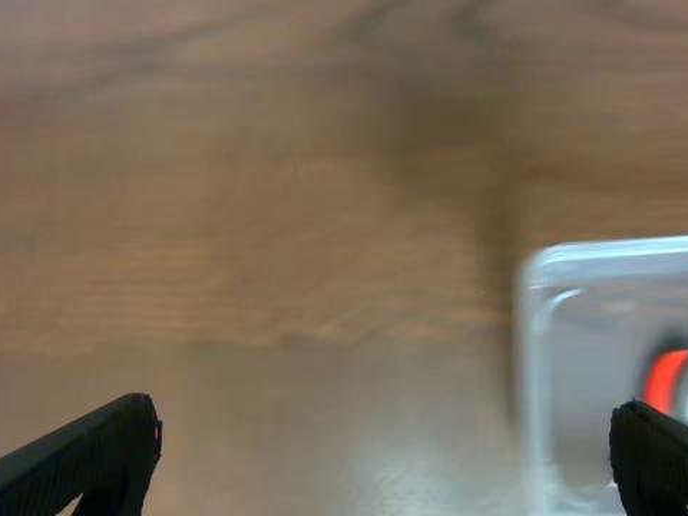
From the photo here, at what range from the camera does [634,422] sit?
82 mm

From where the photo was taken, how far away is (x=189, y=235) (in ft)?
1.304

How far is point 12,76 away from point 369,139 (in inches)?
14.02

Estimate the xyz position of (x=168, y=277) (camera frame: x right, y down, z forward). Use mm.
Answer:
(-143, 16, 396)

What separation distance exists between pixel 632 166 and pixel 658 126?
36mm

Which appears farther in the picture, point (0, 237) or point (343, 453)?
point (0, 237)

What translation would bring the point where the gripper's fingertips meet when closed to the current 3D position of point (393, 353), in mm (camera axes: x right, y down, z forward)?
(29, 37, 248)

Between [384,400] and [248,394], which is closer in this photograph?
[384,400]

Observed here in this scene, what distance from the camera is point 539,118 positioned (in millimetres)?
341

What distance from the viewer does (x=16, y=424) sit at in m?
0.409

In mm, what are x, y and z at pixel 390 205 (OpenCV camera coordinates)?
(37, -40, 359)

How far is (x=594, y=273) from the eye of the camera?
1.034 ft

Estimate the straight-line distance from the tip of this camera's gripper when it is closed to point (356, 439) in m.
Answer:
0.264

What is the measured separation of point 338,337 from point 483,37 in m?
0.262

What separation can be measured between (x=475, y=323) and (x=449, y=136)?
144 millimetres

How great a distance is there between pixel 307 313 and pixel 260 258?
0.194 feet

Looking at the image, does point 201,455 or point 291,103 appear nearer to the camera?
point 201,455

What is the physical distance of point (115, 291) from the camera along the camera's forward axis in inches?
16.00

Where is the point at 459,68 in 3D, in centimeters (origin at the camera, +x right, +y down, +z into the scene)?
(9.2, -15.1, 36.2)

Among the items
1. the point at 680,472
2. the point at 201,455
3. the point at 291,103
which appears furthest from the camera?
the point at 291,103

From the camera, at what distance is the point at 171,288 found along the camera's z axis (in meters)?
0.394

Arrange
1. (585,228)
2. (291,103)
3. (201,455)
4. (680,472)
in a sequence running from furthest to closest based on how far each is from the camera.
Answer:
(291,103) > (201,455) > (585,228) > (680,472)

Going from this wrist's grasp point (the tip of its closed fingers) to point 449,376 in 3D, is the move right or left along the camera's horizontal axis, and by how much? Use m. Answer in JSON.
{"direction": "right", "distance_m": 0.068}

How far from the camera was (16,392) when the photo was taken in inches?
16.30

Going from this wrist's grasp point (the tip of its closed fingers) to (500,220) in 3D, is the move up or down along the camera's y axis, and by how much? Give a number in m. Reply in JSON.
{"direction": "up", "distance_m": 0.062}

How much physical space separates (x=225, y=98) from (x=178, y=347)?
0.212 metres

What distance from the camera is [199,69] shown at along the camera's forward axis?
1.377ft
